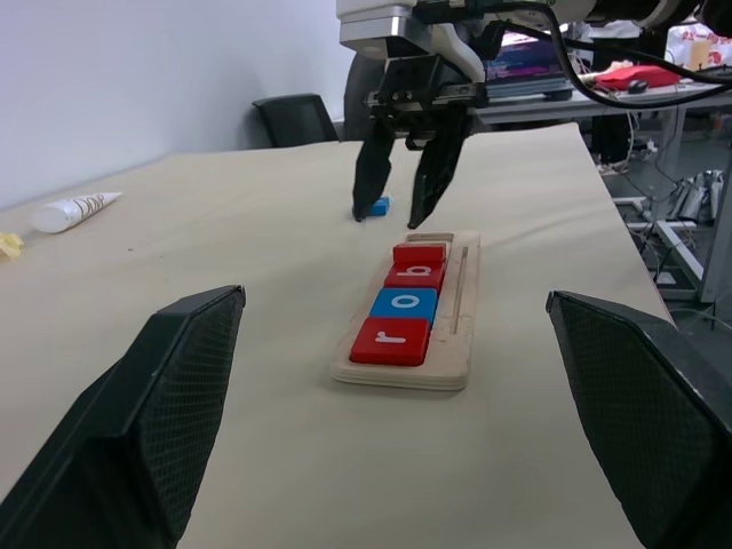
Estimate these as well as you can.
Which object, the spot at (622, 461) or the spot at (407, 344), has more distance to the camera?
The spot at (407, 344)
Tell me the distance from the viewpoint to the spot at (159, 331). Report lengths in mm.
~71 mm
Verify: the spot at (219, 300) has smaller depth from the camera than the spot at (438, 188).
Yep
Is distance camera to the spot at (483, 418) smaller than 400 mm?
Yep
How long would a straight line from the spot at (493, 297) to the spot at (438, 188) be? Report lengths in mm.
~80 mm
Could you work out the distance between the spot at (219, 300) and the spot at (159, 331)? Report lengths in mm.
~17 mm
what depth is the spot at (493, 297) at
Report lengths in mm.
~255 mm
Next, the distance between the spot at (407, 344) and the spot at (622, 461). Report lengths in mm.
~130 mm
